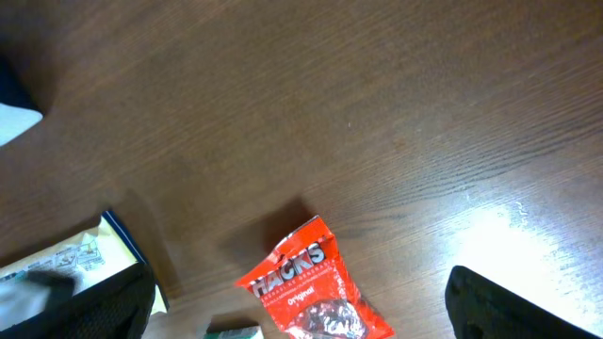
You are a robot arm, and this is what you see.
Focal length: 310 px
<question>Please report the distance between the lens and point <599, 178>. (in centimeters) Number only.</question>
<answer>30.4</answer>
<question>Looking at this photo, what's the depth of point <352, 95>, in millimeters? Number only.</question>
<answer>312</answer>
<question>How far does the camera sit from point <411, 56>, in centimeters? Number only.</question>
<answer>30.1</answer>
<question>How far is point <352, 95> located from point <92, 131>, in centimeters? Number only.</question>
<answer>29.2</answer>
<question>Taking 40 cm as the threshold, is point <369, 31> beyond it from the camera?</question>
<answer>no</answer>
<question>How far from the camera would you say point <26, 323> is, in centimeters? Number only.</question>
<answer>5.9</answer>
